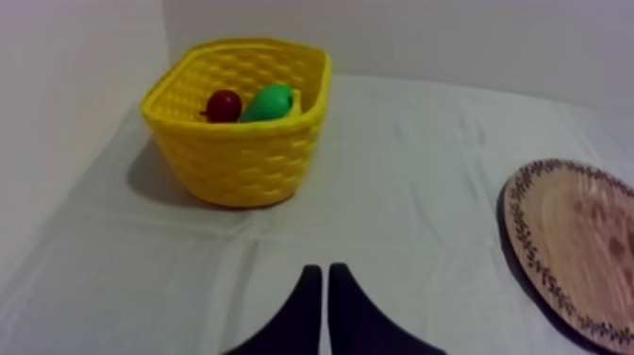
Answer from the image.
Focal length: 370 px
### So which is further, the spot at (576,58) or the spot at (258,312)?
spot at (576,58)

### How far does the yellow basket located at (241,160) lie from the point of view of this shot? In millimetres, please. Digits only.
322

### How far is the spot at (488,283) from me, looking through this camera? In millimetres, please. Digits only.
294

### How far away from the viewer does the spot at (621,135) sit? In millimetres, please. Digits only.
465

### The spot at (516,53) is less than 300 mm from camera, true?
no

